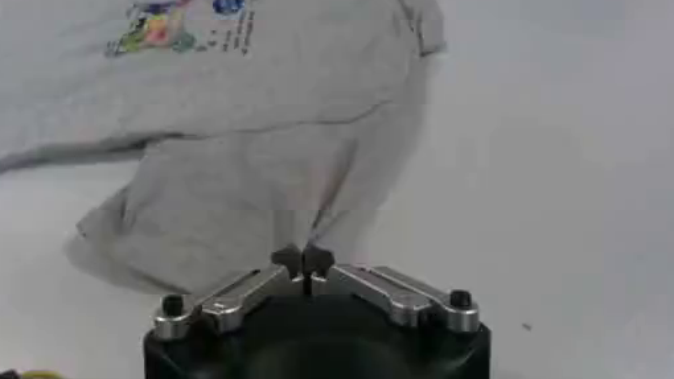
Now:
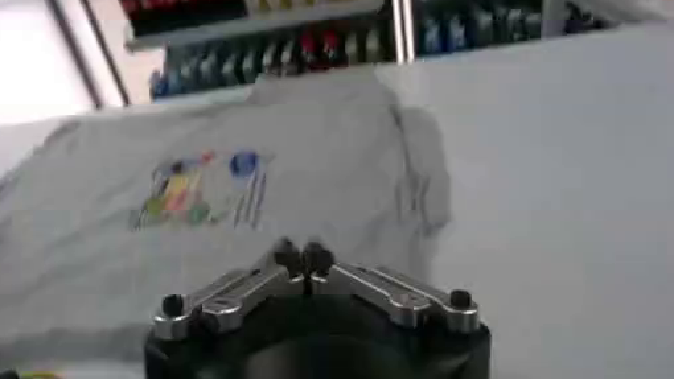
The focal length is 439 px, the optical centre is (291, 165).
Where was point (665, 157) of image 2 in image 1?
[642, 0]
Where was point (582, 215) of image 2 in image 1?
[549, 47]
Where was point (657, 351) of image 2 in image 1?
[597, 158]
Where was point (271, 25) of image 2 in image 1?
out of view
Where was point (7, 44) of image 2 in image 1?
out of view
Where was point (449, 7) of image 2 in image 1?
out of view
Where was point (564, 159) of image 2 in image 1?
out of view
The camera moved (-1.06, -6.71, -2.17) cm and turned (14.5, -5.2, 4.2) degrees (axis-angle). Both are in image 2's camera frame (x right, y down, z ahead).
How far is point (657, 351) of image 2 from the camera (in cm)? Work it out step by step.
In image 1: (597, 158)
Lens distortion: small
With the camera's turn undone = (597, 158) rotated by (-14.5, 5.2, -4.2) degrees = (671, 248)
Shift in y = 248 - 351 = -103 px
Pixels from centre = 248 - 165 = 83 px
Depth = (focal length · move down - pixels from centre · move ahead) / shift = (439 · (-6.71) - 83 · (-2.17)) / (-103) = (-2945.69 - (-180.11)) / (-103) = -2765.58 / (-103) = 26.9 cm
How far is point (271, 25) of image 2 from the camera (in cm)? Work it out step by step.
In image 1: out of view, so can't triangulate
Depth ≈ 133.6 cm
